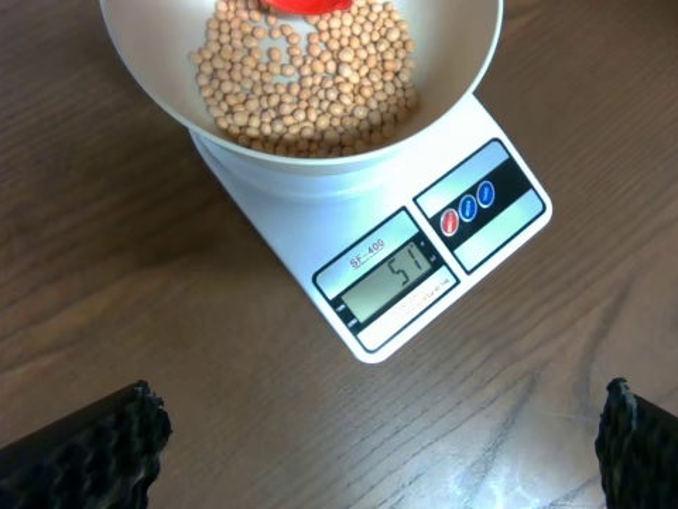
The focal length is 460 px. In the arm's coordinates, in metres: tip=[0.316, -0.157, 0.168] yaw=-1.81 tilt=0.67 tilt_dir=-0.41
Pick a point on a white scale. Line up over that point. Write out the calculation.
White scale: at (390, 235)
Spot straight below the gripper: (346, 373)
Gap right in the picture ≈ 0.022 m
Gap up in the picture ≈ 0.077 m
Picture right, in the arm's axes = (cos(yaw), sin(yaw)) = (cos(-1.81), sin(-1.81)) = (-0.237, -0.972)
Picture up, in the arm's axes = (-sin(yaw), cos(yaw)) = (0.972, -0.237)
Move = gap right × picture right + gap up × picture up = 0.022 × (-0.237, -0.972) + 0.077 × (0.972, -0.237) = (0.070, -0.040) m
New position = tip + move = (0.316, -0.157) + (0.070, -0.040) = (0.386, -0.197) m
Distance to move = √(0.070² + (-0.040)²) = 0.081 m
Lined up before moving (within 0.02 m)? 0.081 ≥ 0.02, so no
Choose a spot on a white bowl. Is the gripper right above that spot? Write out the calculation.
White bowl: at (158, 27)
Spot straight below the gripper: (346, 373)
Gap right in the picture ≈ -0.095 m
Gap up in the picture ≈ 0.160 m
Picture right, in the arm's axes = (cos(yaw), sin(yaw)) = (cos(-1.81), sin(-1.81)) = (-0.237, -0.972)
Picture up, in the arm's axes = (-sin(yaw), cos(yaw)) = (0.972, -0.237)
Move = gap right × picture right + gap up × picture up = -0.095 × (-0.237, -0.972) + 0.160 × (0.972, -0.237) = (0.178, 0.054) m
New position = tip + move = (0.316, -0.157) + (0.178, 0.054) = (0.494, -0.103) m
Distance to move = √(0.178² + 0.054²) = 0.186 m
Lined up (within 0.02 m)? 0.186 ≥ 0.02, so no
